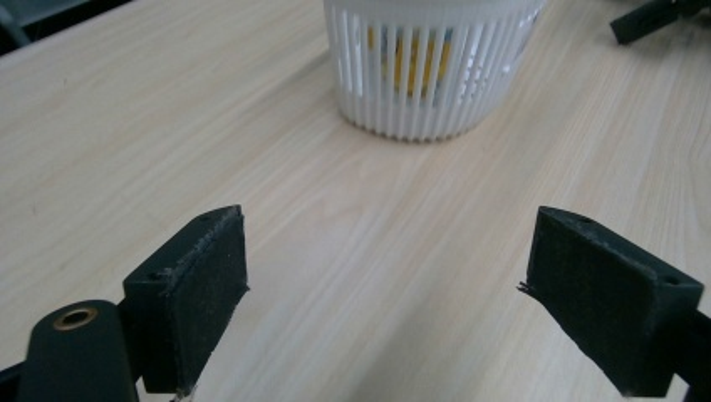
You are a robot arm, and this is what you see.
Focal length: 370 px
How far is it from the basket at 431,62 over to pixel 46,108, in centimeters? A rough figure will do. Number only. 29
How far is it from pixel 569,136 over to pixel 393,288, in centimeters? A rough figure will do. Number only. 17
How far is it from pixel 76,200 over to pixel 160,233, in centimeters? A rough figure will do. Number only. 7
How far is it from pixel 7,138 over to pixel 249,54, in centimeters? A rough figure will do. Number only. 19
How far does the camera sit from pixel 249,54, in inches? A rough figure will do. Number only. 13
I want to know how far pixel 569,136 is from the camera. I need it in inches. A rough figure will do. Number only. 10
